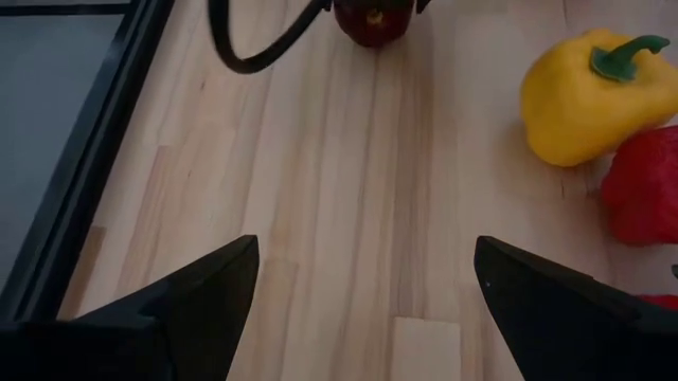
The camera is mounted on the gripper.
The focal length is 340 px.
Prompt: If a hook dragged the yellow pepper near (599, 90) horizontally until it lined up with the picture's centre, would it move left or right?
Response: left

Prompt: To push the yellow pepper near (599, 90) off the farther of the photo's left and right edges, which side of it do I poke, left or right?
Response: right

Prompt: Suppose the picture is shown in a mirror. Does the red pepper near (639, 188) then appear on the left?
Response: yes

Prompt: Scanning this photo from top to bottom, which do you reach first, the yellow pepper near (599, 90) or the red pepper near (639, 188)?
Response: the yellow pepper

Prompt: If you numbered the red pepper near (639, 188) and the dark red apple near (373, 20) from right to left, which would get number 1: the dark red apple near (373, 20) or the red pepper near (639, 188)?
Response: the red pepper

